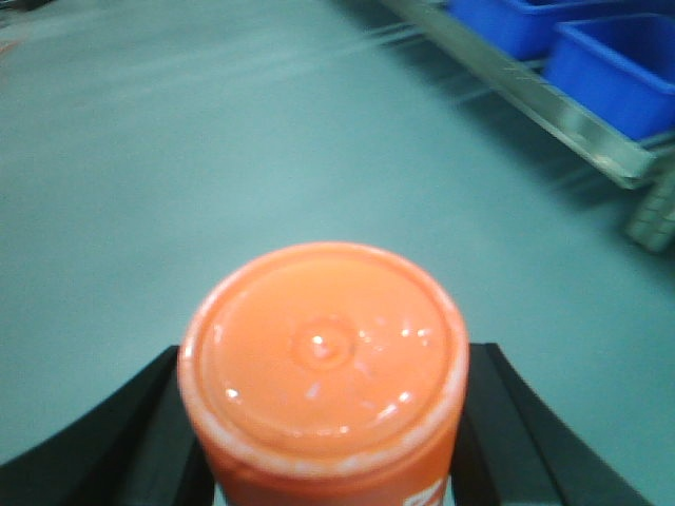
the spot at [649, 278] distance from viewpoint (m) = 1.27
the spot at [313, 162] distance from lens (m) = 1.85
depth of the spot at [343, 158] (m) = 1.86
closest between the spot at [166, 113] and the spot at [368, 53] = spot at [166, 113]
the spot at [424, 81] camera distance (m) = 2.17
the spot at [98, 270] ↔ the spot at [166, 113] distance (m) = 0.75
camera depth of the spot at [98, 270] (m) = 1.32
